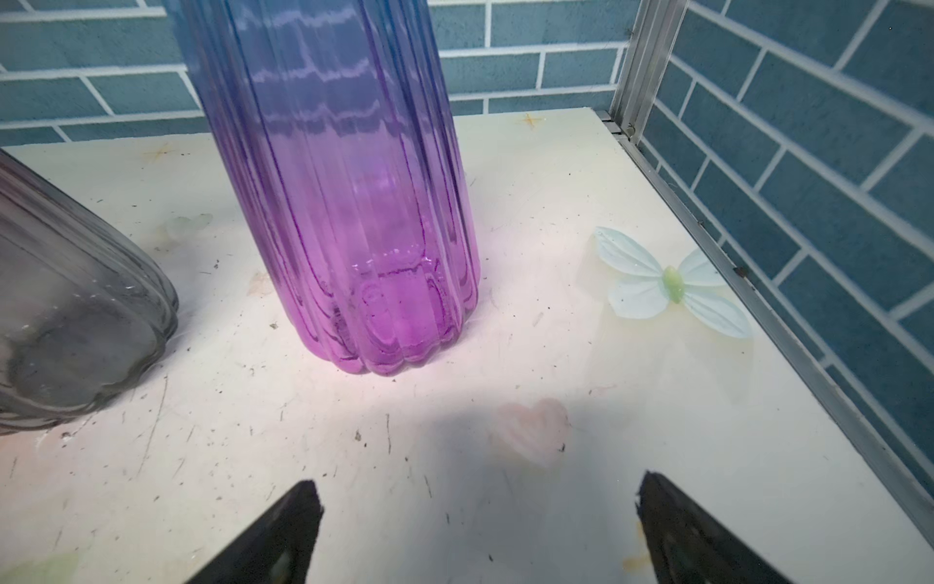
What lateral offset separates the purple vase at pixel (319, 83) from the gripper's fingertips? (Unit: cm) Reply in plain English.
Answer:
For the fingers to line up with the purple vase, the hand should shift 5.0 centimetres to the left.
how far ahead of the gripper tips is the purple vase along its axis
(Unit: cm) Reply in plain English.
Answer:
Depth-wise, along the approach, the purple vase lies in front of the fingers by 6.7 centimetres.
